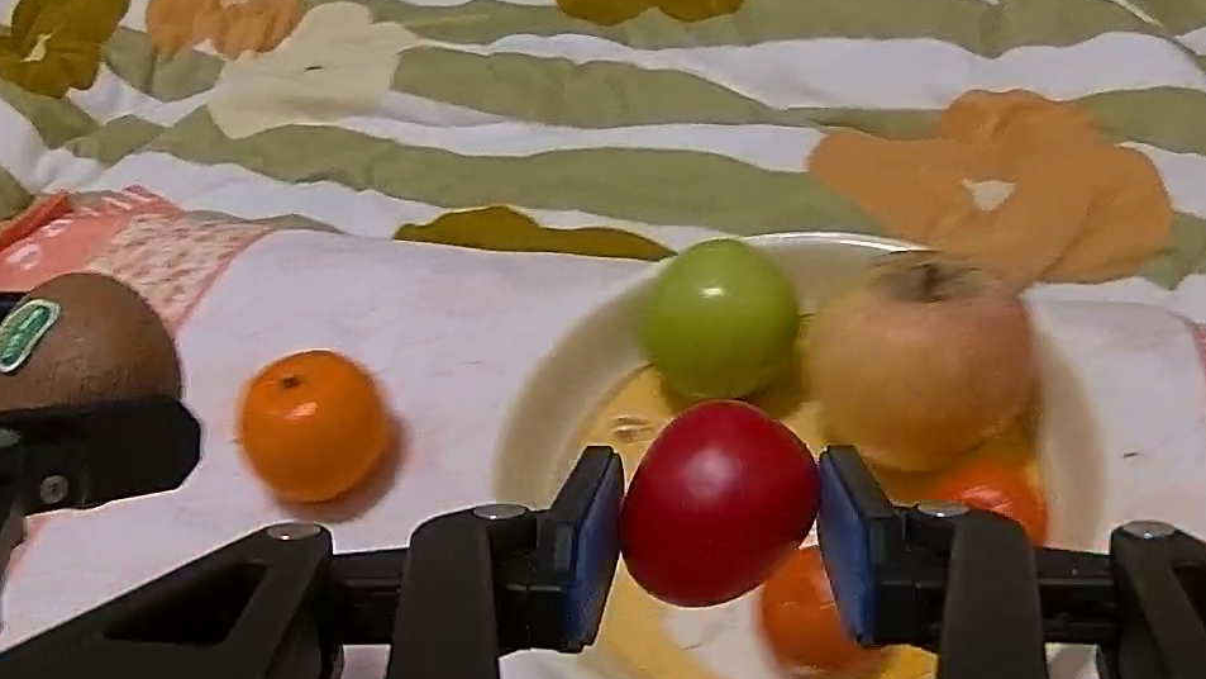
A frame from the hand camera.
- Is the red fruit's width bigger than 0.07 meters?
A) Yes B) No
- B
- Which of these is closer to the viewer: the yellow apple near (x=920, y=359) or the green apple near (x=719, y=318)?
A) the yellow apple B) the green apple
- A
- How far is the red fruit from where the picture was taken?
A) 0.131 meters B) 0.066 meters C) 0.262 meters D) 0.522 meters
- A
